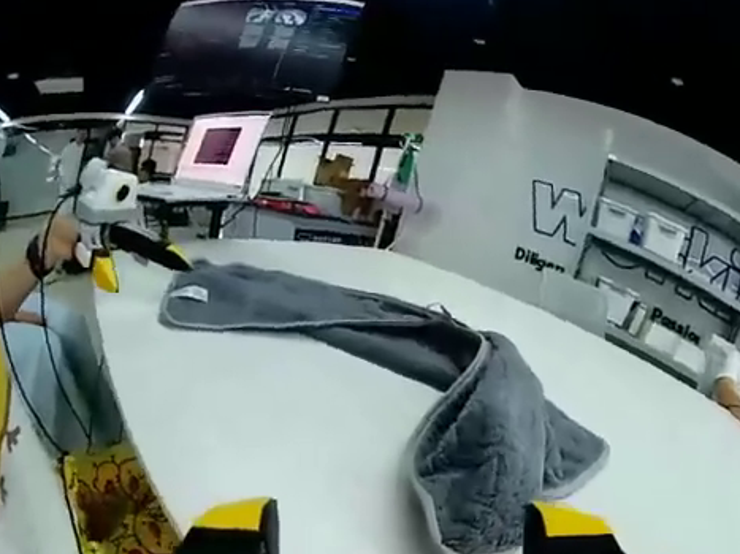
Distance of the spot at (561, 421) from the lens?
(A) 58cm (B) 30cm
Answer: B
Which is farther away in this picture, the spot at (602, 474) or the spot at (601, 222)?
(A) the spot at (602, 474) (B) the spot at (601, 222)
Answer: B
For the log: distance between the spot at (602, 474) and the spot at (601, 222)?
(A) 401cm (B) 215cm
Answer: B
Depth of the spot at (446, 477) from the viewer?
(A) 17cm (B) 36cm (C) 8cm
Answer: A
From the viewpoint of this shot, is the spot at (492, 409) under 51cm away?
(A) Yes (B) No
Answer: A
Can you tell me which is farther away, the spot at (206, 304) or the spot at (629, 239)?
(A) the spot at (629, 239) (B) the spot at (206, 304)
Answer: A
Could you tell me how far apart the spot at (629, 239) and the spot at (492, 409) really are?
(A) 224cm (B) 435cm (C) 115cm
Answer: A
